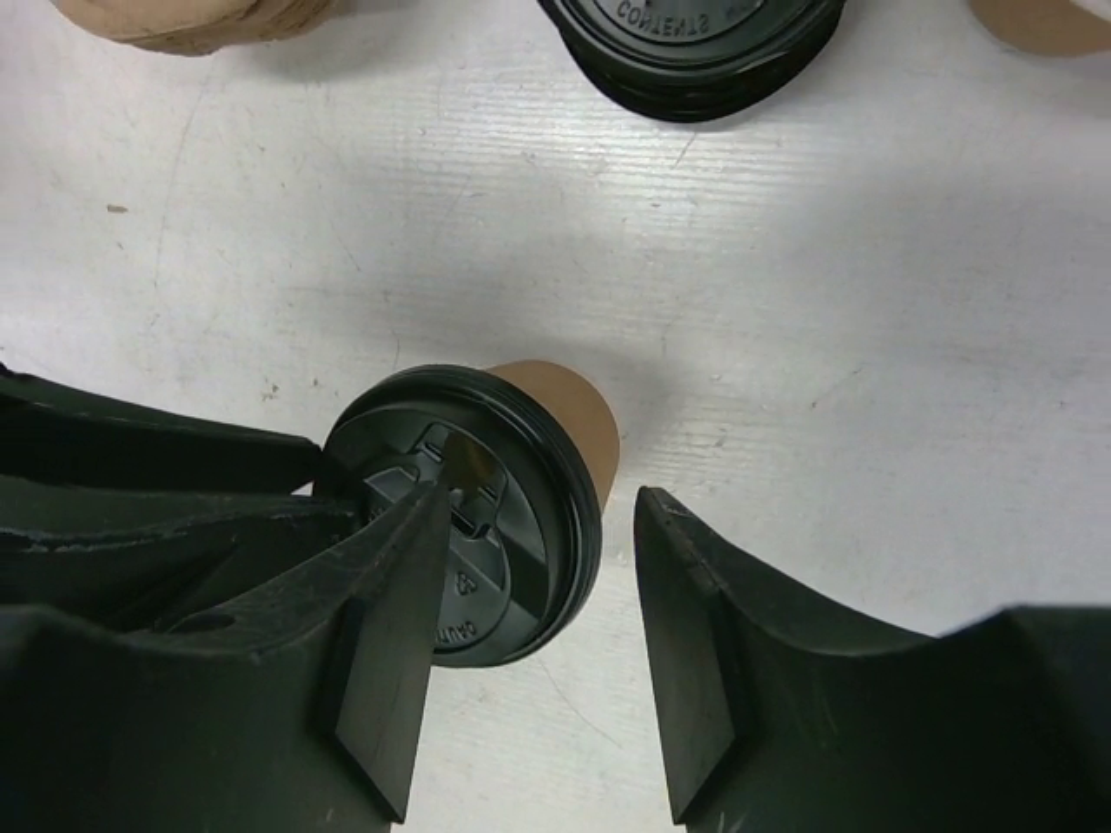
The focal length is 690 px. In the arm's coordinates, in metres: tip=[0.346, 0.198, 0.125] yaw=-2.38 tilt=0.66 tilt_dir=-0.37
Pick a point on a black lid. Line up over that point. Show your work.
Black lid: pixel (526, 516)
Spot straight below the gripper: (578, 455)
Offset right in the picture: about -0.010 m
Offset up in the picture: about -0.014 m
Picture right, in the arm's axes = (cos(yaw), sin(yaw)) = (cos(-2.38), sin(-2.38)) = (-0.724, -0.690)
Picture up, in the arm's axes = (-sin(yaw), cos(yaw)) = (0.690, -0.724)
Move = offset right * picture right + offset up * picture up = -0.010 * (-0.724, -0.690) + (-0.014) * (0.690, -0.724) = (-0.002, 0.017) m
Target = tip + move = (0.346, 0.198) + (-0.002, 0.017) = (0.344, 0.215) m
Length of the move = sqrt((-0.002)^2 + 0.017^2) = 0.017 m
Lined up already (within 0.02 m)? 0.017 < 0.02, so yes
